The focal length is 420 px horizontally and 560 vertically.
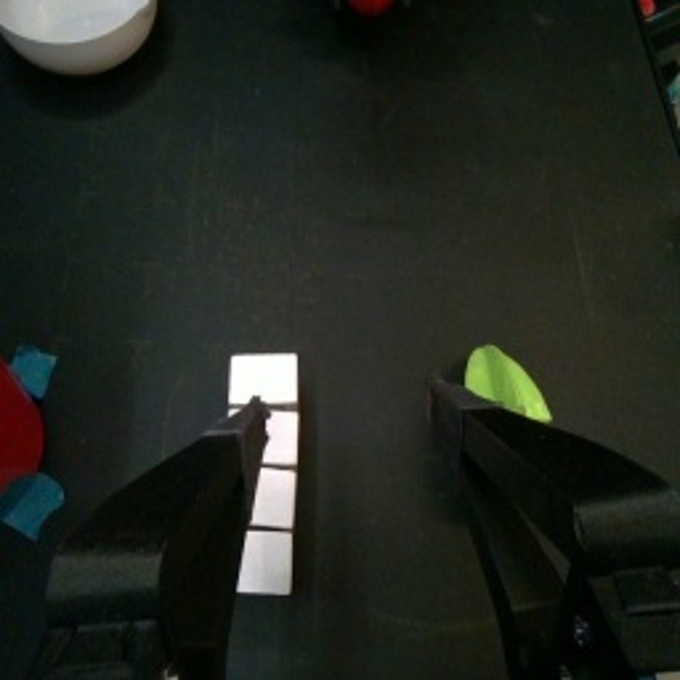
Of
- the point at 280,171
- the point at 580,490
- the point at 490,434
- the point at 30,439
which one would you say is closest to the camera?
the point at 580,490

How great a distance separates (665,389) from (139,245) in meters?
0.34

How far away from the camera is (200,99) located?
11.78 inches

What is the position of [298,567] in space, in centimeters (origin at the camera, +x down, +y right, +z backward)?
(9.0, -2.3, -22.1)

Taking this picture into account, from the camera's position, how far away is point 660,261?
0.954 feet

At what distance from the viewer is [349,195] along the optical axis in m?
0.29

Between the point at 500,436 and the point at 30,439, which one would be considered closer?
the point at 500,436

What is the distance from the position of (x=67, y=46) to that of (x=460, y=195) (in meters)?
0.27

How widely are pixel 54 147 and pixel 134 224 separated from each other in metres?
0.07

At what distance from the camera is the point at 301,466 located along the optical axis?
0.24m

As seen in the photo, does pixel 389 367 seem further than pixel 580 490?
Yes

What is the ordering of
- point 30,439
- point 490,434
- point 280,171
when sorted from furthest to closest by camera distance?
point 280,171
point 30,439
point 490,434

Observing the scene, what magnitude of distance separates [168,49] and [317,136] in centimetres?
12.6

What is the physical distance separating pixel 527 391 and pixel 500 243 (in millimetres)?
94

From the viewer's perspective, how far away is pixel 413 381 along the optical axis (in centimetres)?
25.4

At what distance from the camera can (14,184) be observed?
0.27m

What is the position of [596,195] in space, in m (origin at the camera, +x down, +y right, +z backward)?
(-0.081, 0.187, -0.302)

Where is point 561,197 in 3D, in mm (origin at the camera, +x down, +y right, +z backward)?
(-79, 160, -299)

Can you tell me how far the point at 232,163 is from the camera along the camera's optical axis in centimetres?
28.7

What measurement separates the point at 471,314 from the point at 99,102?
0.923 feet

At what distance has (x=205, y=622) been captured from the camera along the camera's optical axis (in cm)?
8.4

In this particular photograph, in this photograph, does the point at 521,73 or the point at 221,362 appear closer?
the point at 221,362

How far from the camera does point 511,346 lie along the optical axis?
0.27 metres
